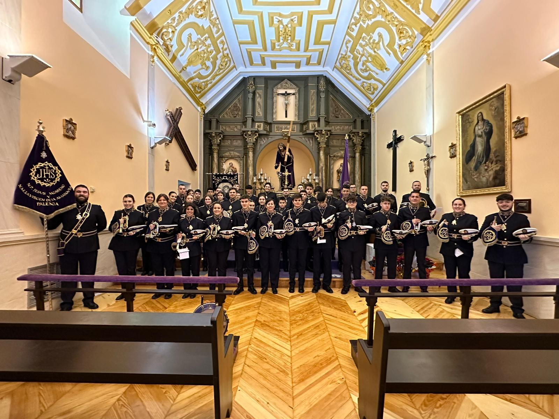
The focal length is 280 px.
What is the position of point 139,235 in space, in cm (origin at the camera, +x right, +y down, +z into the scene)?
(-241, 45, 489)

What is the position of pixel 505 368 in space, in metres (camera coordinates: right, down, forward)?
(1.36, 0.96, 1.71)

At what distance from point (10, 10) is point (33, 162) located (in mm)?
1939

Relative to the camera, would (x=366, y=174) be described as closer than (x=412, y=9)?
No

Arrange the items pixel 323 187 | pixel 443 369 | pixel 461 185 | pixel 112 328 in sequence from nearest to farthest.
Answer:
1. pixel 112 328
2. pixel 443 369
3. pixel 461 185
4. pixel 323 187

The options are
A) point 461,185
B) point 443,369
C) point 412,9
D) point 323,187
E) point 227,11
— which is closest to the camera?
point 443,369

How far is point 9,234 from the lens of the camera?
141 inches

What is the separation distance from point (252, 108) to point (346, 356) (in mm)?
11018

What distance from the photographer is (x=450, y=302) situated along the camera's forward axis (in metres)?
4.53

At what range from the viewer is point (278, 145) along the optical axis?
11.0 metres

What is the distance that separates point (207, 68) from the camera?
395 inches

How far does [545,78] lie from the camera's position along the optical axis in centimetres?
385

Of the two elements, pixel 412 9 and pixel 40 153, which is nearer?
pixel 40 153

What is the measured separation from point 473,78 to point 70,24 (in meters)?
7.20

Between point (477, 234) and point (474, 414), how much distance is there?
9.38 ft

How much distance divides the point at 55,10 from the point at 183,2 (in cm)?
356

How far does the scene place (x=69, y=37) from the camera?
15.2 feet

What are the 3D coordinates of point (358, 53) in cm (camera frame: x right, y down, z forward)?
(268, -524, 955)

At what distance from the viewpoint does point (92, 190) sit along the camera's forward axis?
515 centimetres

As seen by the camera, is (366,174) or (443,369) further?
(366,174)

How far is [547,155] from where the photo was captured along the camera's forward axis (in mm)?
3848

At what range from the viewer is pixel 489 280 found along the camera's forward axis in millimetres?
2389

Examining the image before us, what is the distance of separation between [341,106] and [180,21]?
7072 millimetres
